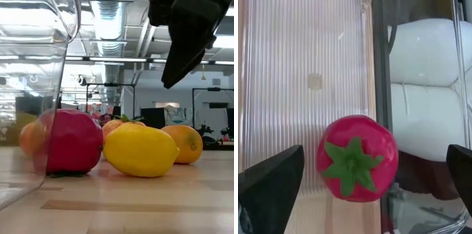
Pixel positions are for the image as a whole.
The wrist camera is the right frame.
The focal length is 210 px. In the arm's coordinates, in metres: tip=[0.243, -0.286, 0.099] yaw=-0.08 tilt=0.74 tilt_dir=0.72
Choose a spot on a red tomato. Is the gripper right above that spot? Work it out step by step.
Red tomato: at (357, 158)
Going straight down, the gripper lands at: (343, 154)
Error right in the image ≈ 0.008 m
Error up in the image ≈ -0.002 m
Image right, in the arm's axes = (cos(yaw), sin(yaw)) = (cos(-0.08), sin(-0.08)) = (0.997, -0.080)
Image up, in the arm's axes = (-sin(yaw), cos(yaw)) = (0.080, 0.997)
Move = error right × image right + error up × image up = 0.008 × (0.997, -0.080) + (-0.002) × (0.080, 0.997) = (0.008, -0.003) m
Goal = tip + move = (0.243, -0.286) + (0.008, -0.003) = (0.251, -0.289) m
Length of the move = √(0.008² + (-0.003)²) = 0.009 m
Lined up (within 0.02 m)? 0.009 < 0.02, so yes
